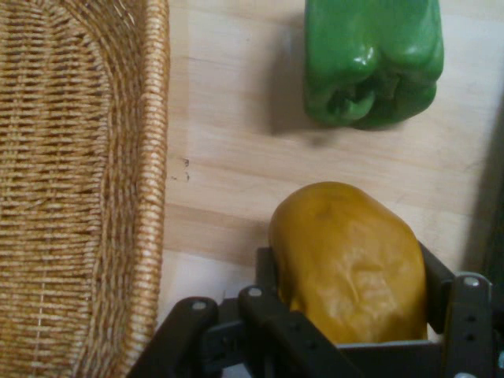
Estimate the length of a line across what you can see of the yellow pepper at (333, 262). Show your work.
Real size ≈ 4.8 cm
Edges: (277, 265), (423, 259)
Apparent size = √((423 - 277)² + (265 - 259)²) = 146 px
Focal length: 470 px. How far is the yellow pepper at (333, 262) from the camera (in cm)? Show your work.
Distance = focal length · real size / apparent size = 470 · 4.8 / 146 = 15.5 cm
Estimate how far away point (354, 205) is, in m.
0.17
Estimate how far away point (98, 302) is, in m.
0.23
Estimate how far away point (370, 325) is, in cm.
13.9
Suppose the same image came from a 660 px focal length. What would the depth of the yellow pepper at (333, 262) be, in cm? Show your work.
Distance = focal length · real size / apparent size = 660 · 4.8 / 146 = 21.7 cm
